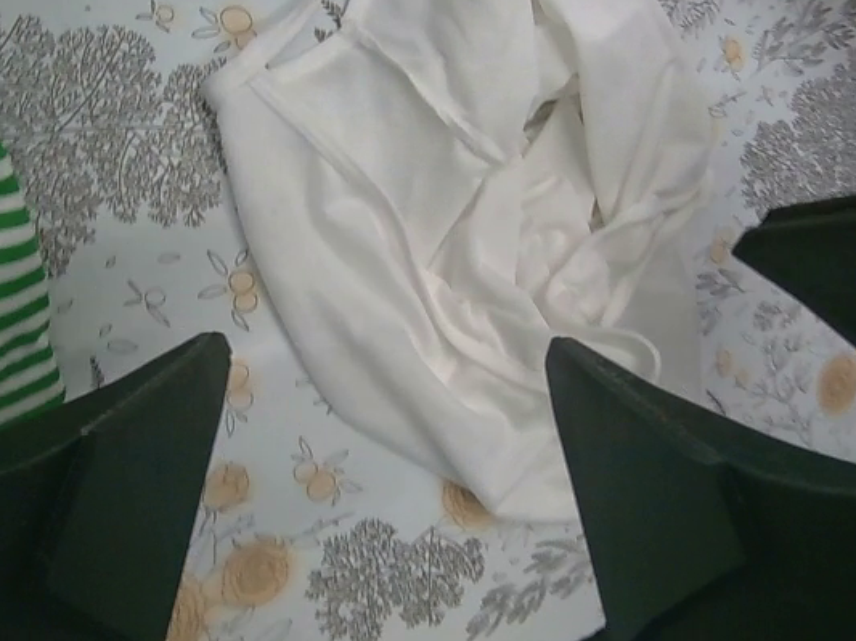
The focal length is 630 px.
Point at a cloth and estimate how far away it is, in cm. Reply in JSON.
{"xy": [485, 155], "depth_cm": 24.6}
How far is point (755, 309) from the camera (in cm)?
35.4
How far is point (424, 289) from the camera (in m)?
0.266
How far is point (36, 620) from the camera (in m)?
0.074
